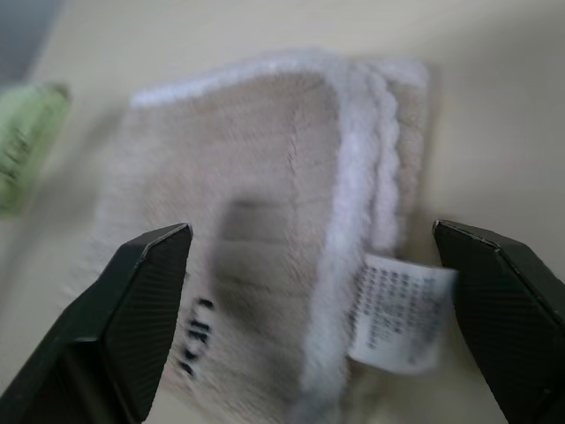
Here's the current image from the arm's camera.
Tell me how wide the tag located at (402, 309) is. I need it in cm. Maybe 2.1 centimetres.
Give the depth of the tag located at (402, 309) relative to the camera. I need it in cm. 8.7 centimetres or so.
